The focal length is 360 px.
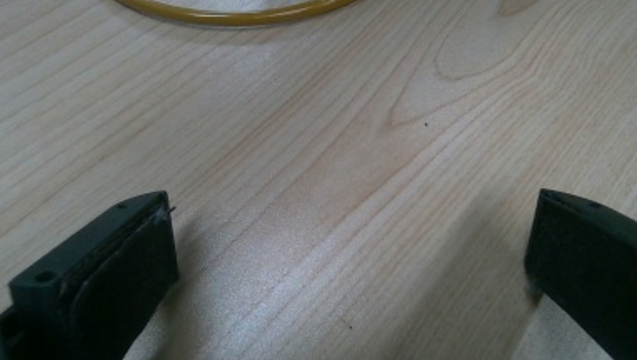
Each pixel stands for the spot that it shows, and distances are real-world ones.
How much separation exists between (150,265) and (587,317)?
0.299ft

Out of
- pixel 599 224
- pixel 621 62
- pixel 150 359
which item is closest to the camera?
pixel 599 224

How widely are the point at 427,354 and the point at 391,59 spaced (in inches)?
3.93

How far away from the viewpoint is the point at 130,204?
76mm

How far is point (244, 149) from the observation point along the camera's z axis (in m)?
0.119

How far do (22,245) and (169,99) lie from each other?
0.063 meters

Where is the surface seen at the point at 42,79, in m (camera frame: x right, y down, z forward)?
(-0.100, -0.037, 0.129)

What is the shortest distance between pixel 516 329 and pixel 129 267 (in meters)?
0.098

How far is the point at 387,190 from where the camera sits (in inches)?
4.48

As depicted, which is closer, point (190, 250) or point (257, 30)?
point (190, 250)

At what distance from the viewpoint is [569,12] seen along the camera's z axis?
0.149 m

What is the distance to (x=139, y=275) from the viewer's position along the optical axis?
7.2 centimetres

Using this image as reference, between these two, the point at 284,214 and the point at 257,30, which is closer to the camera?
the point at 284,214

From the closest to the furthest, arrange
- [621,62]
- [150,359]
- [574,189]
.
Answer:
[150,359], [574,189], [621,62]

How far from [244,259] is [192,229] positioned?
0.018 meters

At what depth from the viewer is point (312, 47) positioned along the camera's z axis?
13.7 centimetres

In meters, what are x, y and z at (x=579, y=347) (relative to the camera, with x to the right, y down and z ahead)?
(0.069, 0.044, 0.096)

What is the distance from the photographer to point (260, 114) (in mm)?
124

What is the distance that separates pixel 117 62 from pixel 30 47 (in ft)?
0.116

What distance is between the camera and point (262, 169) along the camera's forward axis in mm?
116

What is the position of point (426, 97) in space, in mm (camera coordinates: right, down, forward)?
(38, -29, 129)

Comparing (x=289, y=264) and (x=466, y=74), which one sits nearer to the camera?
(x=289, y=264)

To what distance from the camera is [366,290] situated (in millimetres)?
101
